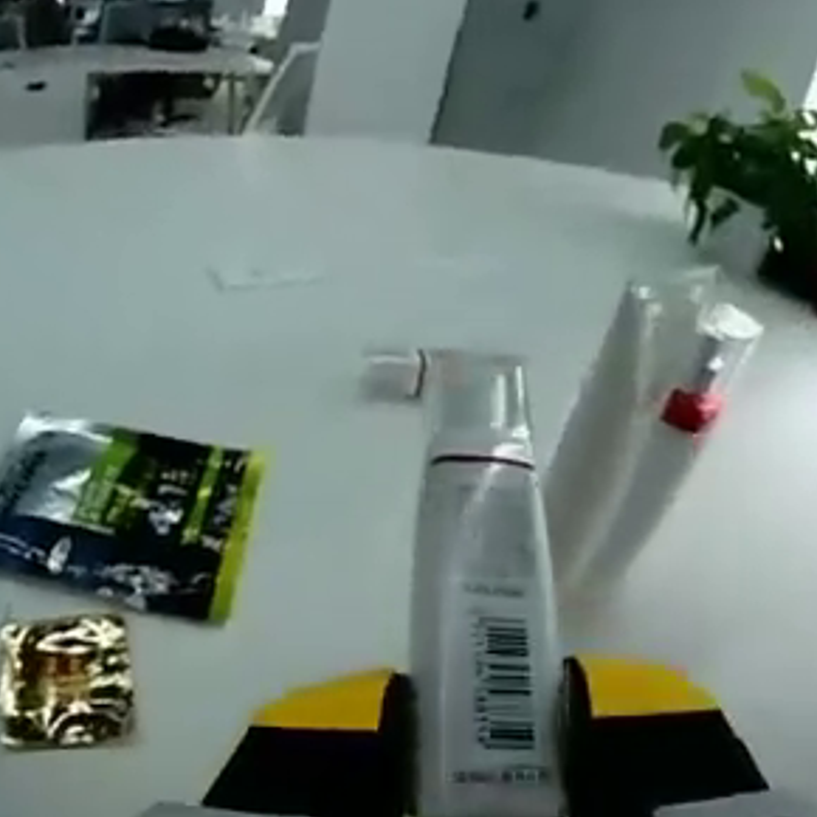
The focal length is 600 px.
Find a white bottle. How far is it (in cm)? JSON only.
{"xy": [483, 593], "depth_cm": 10.8}
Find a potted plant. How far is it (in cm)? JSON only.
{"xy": [764, 176], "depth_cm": 88.3}
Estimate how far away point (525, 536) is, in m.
0.12
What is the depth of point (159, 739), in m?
0.18
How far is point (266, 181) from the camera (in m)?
0.77
